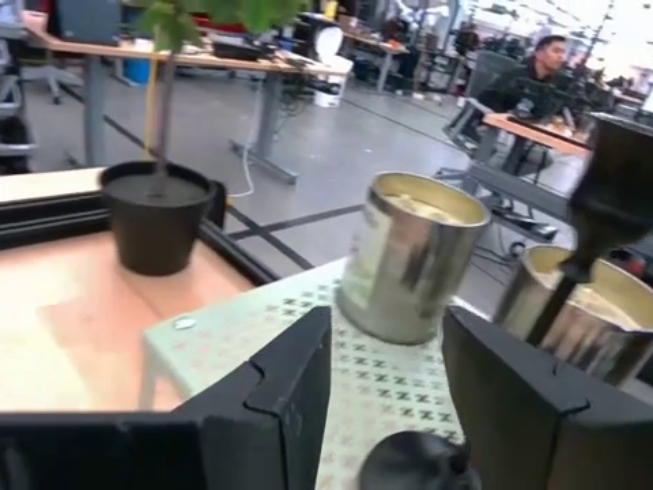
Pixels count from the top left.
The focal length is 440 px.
Range to the spot at (495, 125), in meters?
The range from the camera to the spot at (495, 125) is 2.30 meters.
Looking from the camera, how much further away is the brass cup at pixel (411, 272) than the spot at (471, 391), in meters?
How much farther the brass cup at pixel (411, 272) is than the spot at (471, 391) from the camera: 0.17 meters.
At what distance from the camera does the spot at (244, 123) appear, in meters?
From where the picture was taken, the spot at (244, 123) is about 3.92 meters away.
Is the spot at (446, 264) more than 0.38 meters from where the picture was taken?
No.
